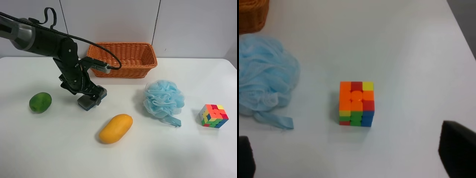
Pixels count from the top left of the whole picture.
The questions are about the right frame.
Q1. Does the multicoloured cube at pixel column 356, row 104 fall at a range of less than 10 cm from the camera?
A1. No.

